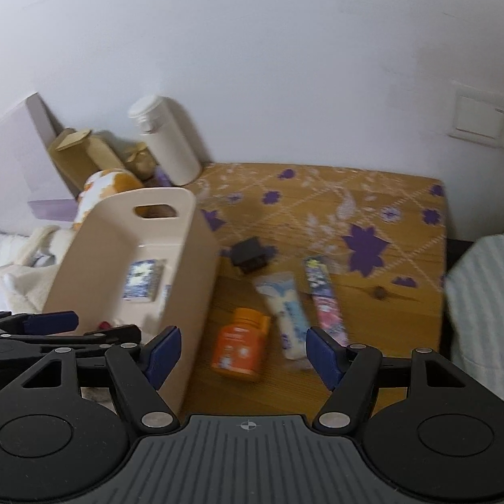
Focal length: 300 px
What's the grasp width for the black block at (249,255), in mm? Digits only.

45

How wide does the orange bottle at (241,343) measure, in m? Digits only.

0.06

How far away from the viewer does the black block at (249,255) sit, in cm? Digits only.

38

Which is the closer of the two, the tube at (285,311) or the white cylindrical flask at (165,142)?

tube

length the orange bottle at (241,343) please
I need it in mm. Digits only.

81

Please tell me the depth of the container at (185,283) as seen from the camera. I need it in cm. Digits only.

31

